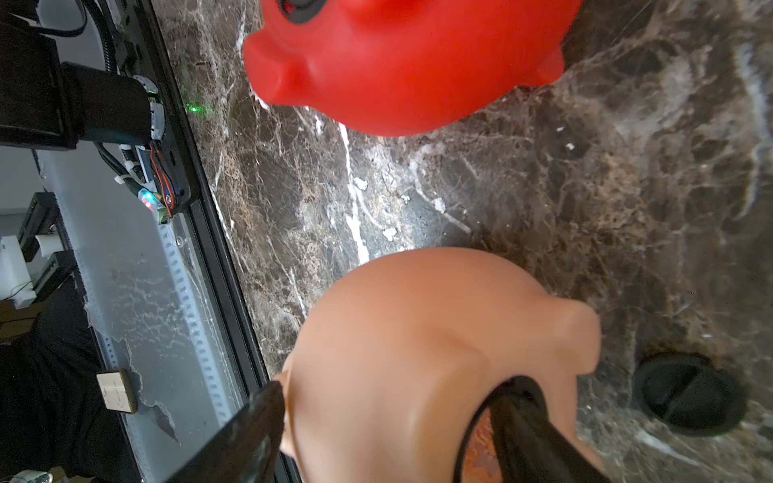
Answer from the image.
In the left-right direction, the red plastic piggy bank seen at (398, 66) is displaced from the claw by 3 millimetres right.
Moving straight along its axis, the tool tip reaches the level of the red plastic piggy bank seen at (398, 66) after 26 millimetres.
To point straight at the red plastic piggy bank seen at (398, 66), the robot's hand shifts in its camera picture up.
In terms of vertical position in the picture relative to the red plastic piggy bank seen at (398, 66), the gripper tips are further down.
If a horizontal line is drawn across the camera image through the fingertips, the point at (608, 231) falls above it.
